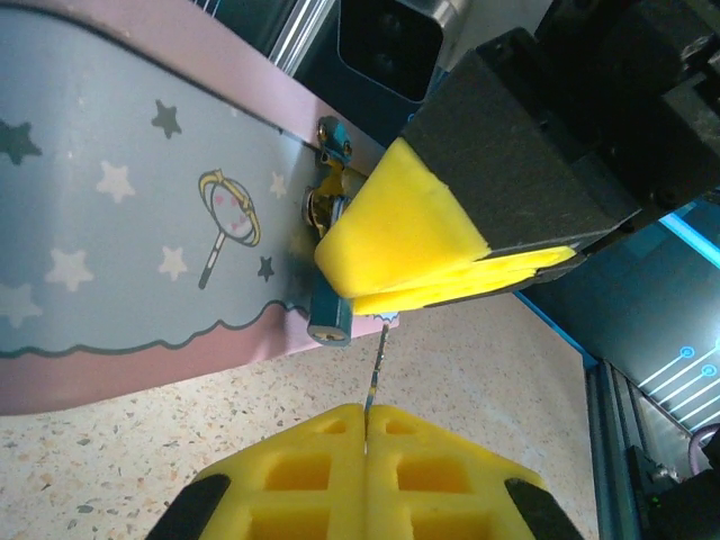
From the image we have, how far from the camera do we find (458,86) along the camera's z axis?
0.353ft

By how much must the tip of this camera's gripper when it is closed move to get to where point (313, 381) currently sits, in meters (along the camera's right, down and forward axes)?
(-0.031, 0.037, 0.183)

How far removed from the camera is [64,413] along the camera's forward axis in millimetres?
179

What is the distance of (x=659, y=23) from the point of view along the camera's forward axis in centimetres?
9.5

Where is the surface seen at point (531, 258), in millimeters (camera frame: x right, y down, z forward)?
(44, -3, 111)

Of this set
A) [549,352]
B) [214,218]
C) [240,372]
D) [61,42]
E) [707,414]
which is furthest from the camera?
[707,414]

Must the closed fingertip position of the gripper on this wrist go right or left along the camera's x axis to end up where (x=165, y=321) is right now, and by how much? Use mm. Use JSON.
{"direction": "left", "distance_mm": 40}

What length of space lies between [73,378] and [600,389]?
672 millimetres

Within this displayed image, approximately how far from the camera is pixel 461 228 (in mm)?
98

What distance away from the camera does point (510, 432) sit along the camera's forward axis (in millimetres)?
366

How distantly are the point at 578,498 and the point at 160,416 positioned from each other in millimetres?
332

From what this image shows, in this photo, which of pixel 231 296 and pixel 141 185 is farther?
pixel 231 296

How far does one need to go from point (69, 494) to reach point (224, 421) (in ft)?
0.23

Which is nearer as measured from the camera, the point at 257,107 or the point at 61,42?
the point at 61,42

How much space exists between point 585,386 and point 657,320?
0.17 meters

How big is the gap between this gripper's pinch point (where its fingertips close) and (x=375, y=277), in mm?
34

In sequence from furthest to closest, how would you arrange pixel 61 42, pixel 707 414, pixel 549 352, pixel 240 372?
1. pixel 707 414
2. pixel 549 352
3. pixel 240 372
4. pixel 61 42

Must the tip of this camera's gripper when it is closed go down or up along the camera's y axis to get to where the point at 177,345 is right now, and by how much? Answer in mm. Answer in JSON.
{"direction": "up", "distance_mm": 18}

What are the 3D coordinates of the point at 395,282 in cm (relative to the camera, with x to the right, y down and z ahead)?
(0.8, 0.3, 10.4)

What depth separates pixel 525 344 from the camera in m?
0.53

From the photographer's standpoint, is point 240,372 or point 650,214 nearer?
point 650,214

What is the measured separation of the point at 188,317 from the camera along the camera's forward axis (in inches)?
3.66

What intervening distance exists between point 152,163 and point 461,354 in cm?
37.6

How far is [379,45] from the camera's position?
0.17 meters

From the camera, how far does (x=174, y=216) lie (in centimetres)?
8.9

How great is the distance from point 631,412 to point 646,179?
1.917 feet

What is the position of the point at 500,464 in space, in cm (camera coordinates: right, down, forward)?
(2.2, 3.0, 6.7)
